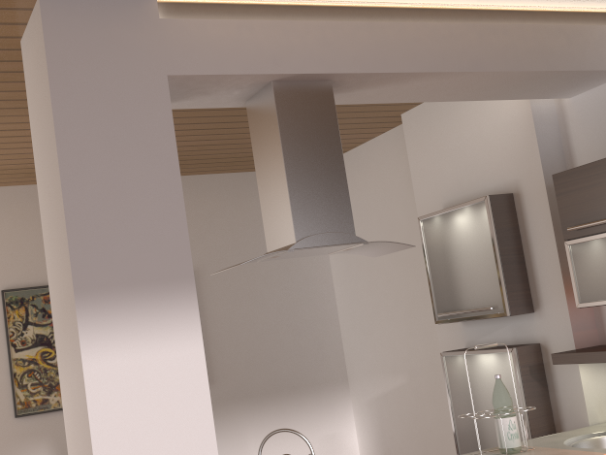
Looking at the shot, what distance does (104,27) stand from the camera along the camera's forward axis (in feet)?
9.19

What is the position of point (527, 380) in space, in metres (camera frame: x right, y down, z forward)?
(1.08, 0.74, 4.23)

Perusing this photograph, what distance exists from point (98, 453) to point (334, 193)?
1255 mm

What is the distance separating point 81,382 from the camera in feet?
8.56

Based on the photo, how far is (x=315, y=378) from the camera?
20.3 feet

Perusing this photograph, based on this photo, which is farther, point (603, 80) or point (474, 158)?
point (474, 158)

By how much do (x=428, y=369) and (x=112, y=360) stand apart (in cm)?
313

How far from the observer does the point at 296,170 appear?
312cm

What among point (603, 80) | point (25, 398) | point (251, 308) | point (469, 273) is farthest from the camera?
point (251, 308)

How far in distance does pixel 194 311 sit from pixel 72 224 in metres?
0.48

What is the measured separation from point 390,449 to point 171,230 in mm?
3574

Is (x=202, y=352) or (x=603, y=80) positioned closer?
(x=202, y=352)

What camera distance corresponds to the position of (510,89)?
3.86 meters

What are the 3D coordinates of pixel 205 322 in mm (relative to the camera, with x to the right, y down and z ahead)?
(-674, 654, 5878)

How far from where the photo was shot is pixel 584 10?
380 cm

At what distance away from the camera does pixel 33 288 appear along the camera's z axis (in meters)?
5.38

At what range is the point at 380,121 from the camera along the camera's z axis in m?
5.30

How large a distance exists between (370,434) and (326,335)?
76 centimetres

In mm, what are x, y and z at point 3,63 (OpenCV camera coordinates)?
(-1160, -636, 3260)

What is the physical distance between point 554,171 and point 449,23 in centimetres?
113

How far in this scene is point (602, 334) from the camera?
4.15m

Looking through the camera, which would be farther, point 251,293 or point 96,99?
point 251,293

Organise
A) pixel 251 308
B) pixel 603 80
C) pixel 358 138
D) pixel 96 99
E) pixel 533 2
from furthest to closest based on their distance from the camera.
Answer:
pixel 251 308, pixel 358 138, pixel 603 80, pixel 533 2, pixel 96 99
